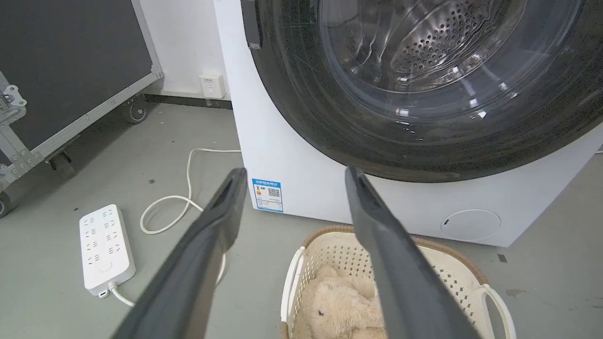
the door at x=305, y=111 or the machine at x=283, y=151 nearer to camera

The door is nearer the lens.

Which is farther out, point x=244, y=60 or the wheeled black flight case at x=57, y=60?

The wheeled black flight case at x=57, y=60 is further.

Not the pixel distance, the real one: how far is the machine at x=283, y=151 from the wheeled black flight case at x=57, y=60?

That's roughly 71.9 centimeters.

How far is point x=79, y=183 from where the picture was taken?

78.1 centimeters.

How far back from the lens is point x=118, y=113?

It's about 108.1 centimeters away.

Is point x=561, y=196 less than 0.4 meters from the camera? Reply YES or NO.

NO

